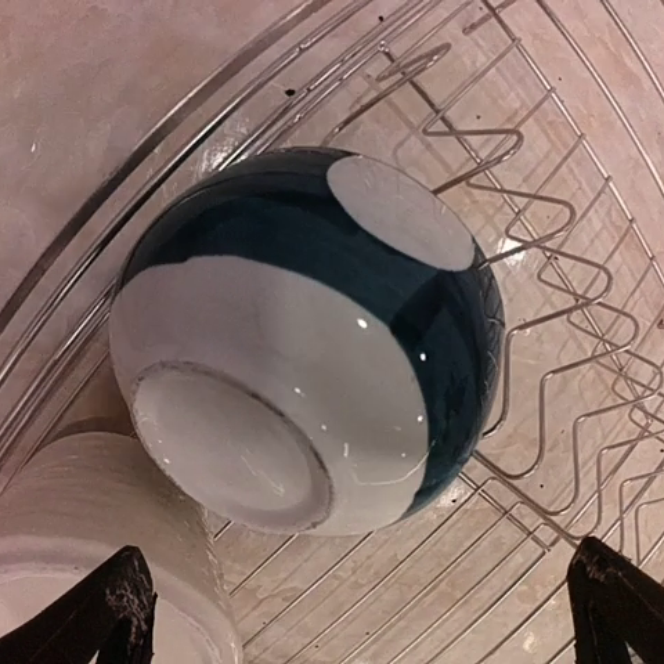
> The rack at (602,446), left of the hand or right of it?
Right, I think.
> the bowl at (306,321) relative to the jaws, all three axes please
[cm]
Go 1.0 cm to the left, 4.9 cm up and 2.1 cm forward.
> Report the depth value at the rack at (602,446). [cm]
30.4 cm, roughly.
